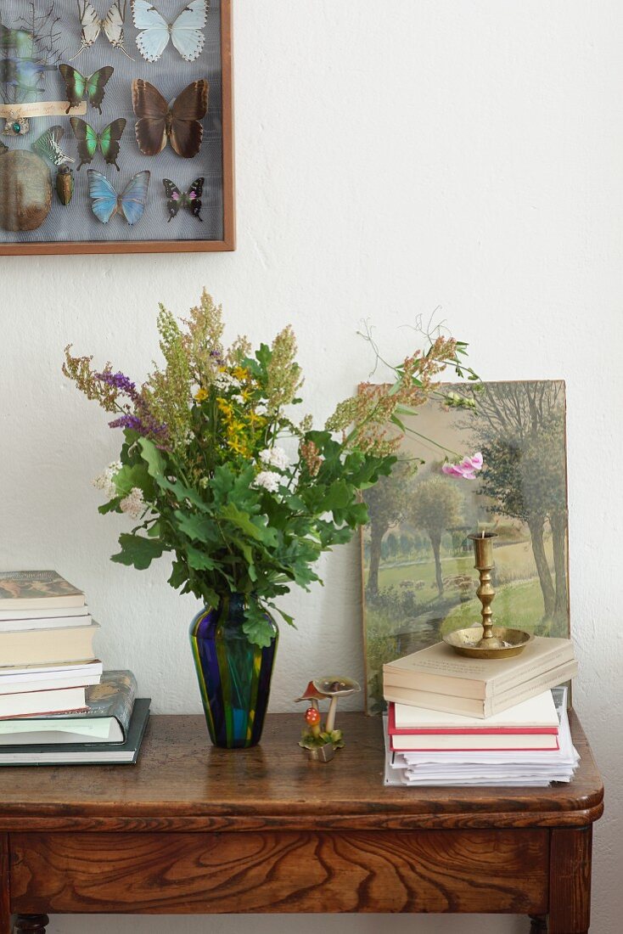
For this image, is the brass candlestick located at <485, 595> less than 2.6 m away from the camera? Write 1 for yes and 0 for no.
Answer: 1
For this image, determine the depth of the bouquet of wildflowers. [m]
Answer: Approximately 1.60 m.
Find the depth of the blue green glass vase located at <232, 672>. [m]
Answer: Approximately 1.68 m.
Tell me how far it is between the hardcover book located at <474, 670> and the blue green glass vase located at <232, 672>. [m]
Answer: Approximately 0.28 m.
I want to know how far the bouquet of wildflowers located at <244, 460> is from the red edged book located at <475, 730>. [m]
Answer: Approximately 0.39 m.
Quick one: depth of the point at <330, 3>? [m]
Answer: Approximately 1.83 m.
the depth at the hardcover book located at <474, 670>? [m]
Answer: Approximately 1.62 m.
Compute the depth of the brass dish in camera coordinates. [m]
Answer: Approximately 1.73 m.
